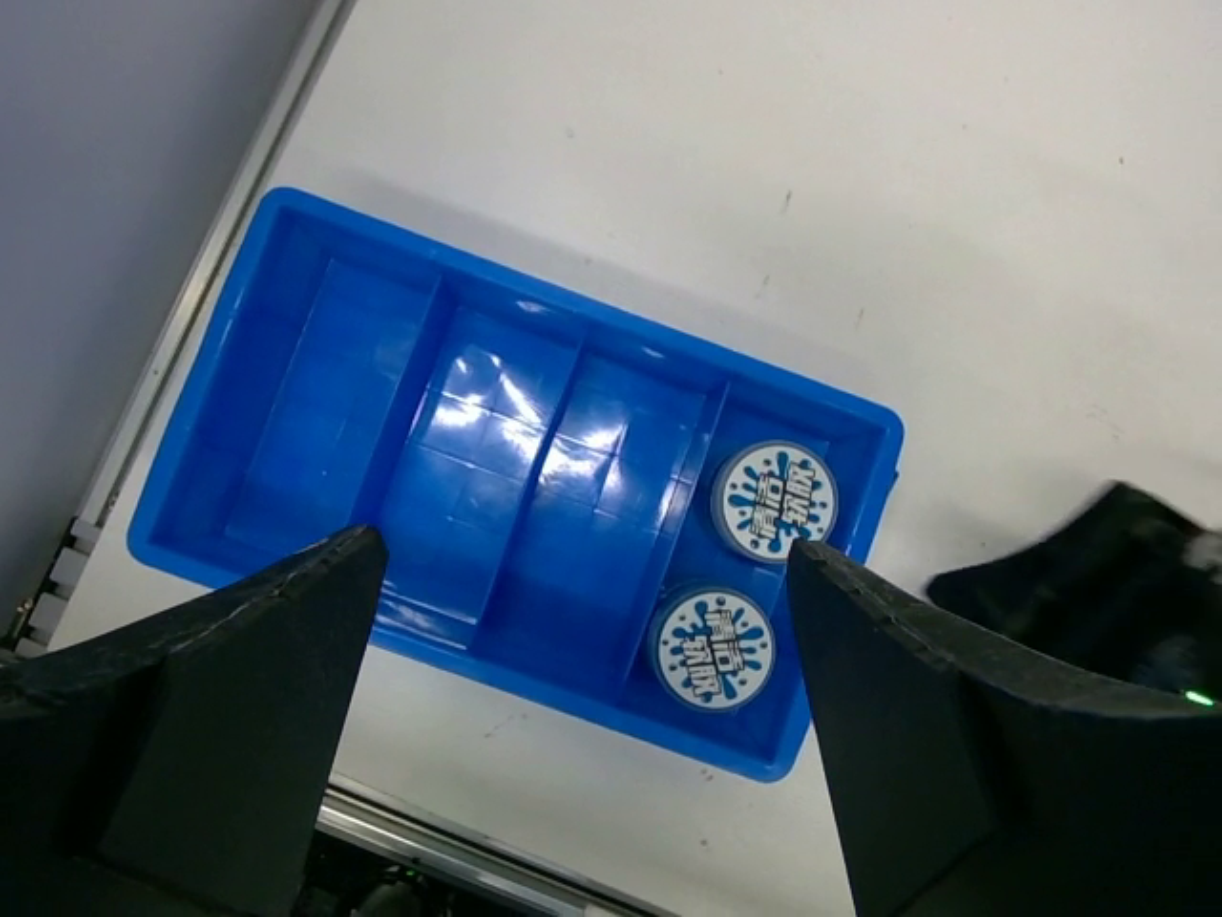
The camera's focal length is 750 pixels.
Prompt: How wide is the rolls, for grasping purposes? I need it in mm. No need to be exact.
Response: 61

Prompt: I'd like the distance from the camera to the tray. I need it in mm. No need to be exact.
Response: 449

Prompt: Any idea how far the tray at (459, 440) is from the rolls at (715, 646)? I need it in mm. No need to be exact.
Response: 191

